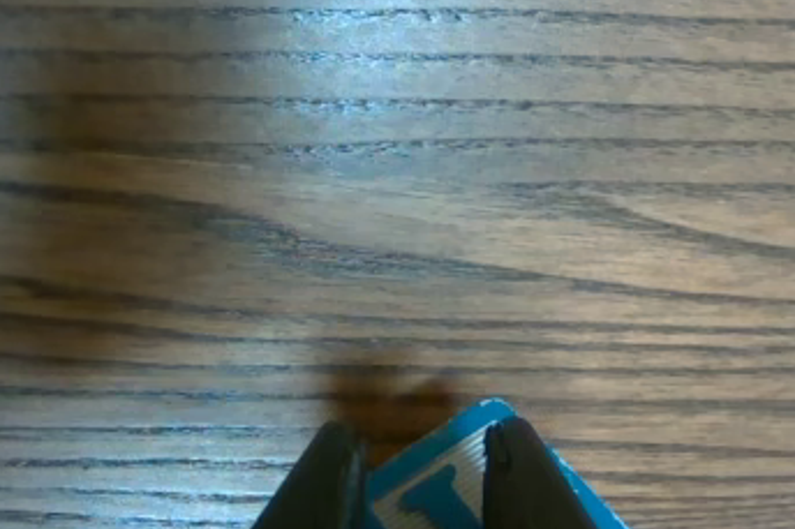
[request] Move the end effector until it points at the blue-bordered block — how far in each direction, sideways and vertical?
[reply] 0.2 centimetres to the right, 0.5 centimetres down
